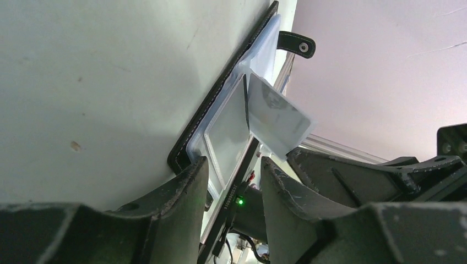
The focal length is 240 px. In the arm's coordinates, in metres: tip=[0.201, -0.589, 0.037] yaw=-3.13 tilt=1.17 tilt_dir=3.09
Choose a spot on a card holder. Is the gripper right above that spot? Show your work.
Card holder: at (212, 110)
Where the gripper would land: (209, 153)
Gap right in the image ≈ 0.016 m
Gap up in the image ≈ 0.023 m
Image right, in the arm's axes = (cos(yaw), sin(yaw)) = (cos(-3.13), sin(-3.13)) = (-1.000, -0.012)
Image up, in the arm's axes = (-sin(yaw), cos(yaw)) = (0.012, -1.000)
Move = gap right × image right + gap up × image up = 0.016 × (-1.000, -0.012) + 0.023 × (0.012, -1.000) = (-0.016, -0.023) m
Target = tip + move = (0.201, -0.589) + (-0.016, -0.023) = (0.185, -0.612) m
Distance to move = √((-0.016)² + (-0.023)²) = 0.028 m
Lined up (within 0.02 m)? 0.028 ≥ 0.02, so no
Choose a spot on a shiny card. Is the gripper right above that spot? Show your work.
Shiny card: at (227, 132)
Where the gripper would land: (209, 153)
Gap right in the image ≈ 0.026 m
Gap up in the image ≈ -0.009 m (as if seen from straight overhead; perspective puts the point's pixel above the landing spot)
Image right, in the arm's axes = (cos(yaw), sin(yaw)) = (cos(-3.13), sin(-3.13)) = (-1.000, -0.012)
Image up, in the arm's axes = (-sin(yaw), cos(yaw)) = (0.012, -1.000)
Move = gap right × image right + gap up × image up = 0.026 × (-1.000, -0.012) + (-0.009) × (0.012, -1.000) = (-0.026, 0.009) m
Target = tip + move = (0.201, -0.589) + (-0.026, 0.009) = (0.175, -0.580) m
Distance to move = √((-0.026)² + 0.009²) = 0.028 m
Lined up (within 0.02 m)? 0.028 ≥ 0.02, so no
